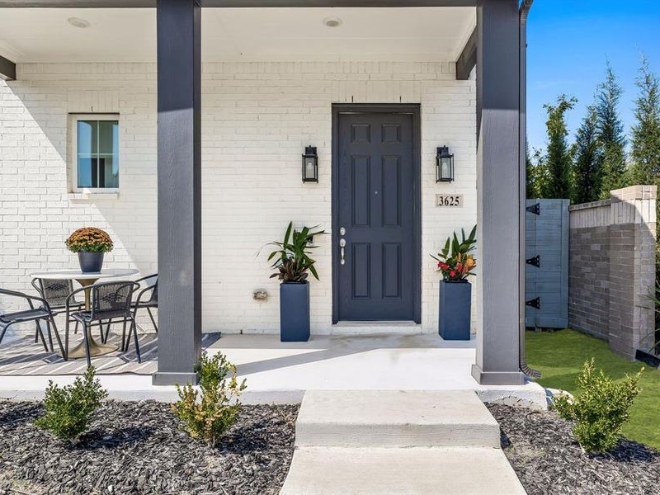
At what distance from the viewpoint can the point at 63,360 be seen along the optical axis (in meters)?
3.90

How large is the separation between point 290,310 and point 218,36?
2633 mm

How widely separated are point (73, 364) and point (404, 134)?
372cm

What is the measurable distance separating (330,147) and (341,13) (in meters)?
1.34

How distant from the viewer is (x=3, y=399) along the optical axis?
308cm

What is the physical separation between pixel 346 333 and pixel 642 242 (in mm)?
2891

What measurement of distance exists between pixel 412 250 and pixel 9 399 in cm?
360

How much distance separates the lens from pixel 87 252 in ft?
13.1

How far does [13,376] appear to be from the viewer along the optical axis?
335 cm

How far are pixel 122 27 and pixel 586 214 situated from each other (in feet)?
16.7

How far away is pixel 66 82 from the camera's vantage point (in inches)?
199

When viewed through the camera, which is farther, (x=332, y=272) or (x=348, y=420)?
(x=332, y=272)

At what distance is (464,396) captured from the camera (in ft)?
9.35

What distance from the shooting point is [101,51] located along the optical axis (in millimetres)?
4810

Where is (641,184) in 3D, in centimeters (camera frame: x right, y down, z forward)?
(347, -70, 521)

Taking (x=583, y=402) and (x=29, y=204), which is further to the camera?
(x=29, y=204)

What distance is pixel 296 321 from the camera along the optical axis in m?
4.53

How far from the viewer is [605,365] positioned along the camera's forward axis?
415cm

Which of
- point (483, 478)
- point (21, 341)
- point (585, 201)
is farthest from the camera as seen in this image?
point (585, 201)

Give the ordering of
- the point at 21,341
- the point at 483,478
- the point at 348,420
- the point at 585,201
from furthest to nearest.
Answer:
1. the point at 585,201
2. the point at 21,341
3. the point at 348,420
4. the point at 483,478

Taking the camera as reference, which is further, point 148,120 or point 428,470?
point 148,120

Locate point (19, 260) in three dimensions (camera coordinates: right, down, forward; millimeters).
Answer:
(-3252, 134, 5074)

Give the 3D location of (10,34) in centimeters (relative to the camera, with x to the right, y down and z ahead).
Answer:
(-290, -194, 440)
